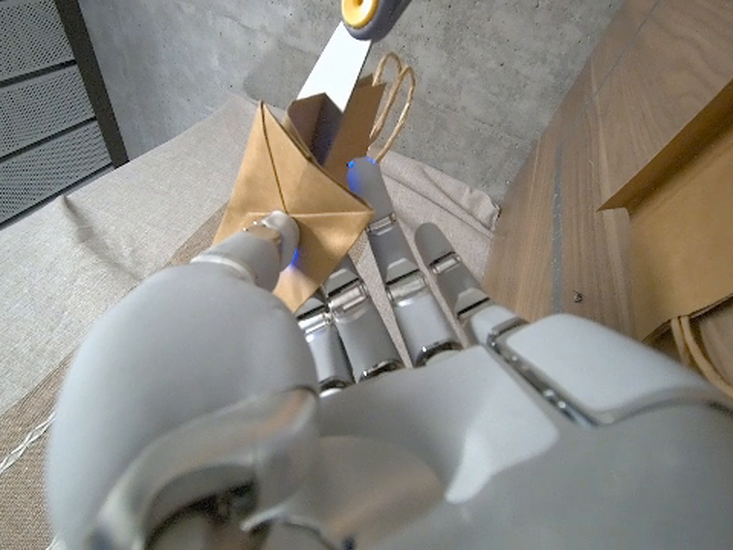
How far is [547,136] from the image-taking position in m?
0.800

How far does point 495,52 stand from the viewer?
2.693 feet

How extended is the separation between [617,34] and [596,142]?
0.907 ft

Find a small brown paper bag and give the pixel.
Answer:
[298, 193]

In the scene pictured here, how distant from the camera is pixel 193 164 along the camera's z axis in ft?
2.581

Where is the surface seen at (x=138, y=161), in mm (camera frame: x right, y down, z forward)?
(-528, -241, 747)

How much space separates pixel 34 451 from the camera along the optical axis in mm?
377

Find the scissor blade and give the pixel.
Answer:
(335, 80)

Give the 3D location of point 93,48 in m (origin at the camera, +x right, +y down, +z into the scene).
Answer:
(-1.017, -0.775, 1.200)

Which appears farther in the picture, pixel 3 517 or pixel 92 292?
pixel 92 292

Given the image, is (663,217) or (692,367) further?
(663,217)

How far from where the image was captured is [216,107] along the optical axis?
1167 millimetres

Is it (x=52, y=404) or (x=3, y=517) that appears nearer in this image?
(x=3, y=517)

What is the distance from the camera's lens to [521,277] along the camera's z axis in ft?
1.763

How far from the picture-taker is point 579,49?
30.27 inches

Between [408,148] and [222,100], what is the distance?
0.659m

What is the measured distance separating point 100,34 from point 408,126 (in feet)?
3.772

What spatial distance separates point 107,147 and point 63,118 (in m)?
0.206

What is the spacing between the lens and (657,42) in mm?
446
